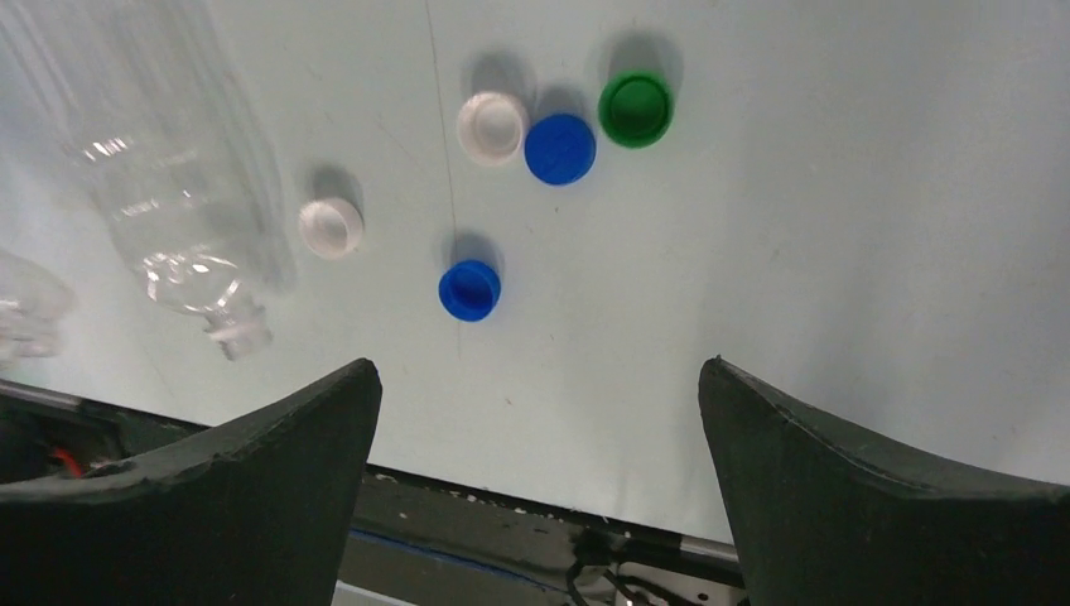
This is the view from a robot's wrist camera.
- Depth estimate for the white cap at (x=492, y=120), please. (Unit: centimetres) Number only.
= 24.4
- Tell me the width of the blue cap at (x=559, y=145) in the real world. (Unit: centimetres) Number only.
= 3.0
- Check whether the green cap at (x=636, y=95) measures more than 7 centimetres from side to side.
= Nope
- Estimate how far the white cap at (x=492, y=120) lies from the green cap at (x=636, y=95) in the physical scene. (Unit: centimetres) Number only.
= 6.5
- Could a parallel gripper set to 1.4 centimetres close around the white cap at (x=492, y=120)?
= Nope
